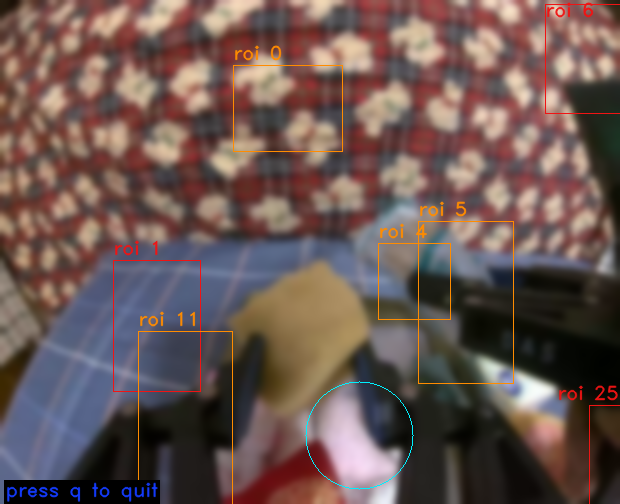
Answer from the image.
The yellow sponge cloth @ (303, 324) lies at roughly 11.0 centimeters from the camera.
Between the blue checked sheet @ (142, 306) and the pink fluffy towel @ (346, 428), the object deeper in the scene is the blue checked sheet.
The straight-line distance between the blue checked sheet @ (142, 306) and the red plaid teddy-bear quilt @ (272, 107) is 30.7 centimeters.
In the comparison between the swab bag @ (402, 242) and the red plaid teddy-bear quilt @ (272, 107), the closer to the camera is the swab bag.
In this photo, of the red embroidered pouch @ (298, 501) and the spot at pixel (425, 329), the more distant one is the spot at pixel (425, 329).
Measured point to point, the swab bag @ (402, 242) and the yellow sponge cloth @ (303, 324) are 8.8 centimeters apart.
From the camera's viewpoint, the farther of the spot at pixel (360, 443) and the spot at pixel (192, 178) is the spot at pixel (192, 178).
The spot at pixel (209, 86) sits 27.4 centimeters from the camera.
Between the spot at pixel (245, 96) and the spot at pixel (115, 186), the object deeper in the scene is the spot at pixel (115, 186).
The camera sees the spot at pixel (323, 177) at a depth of 36.1 centimeters.
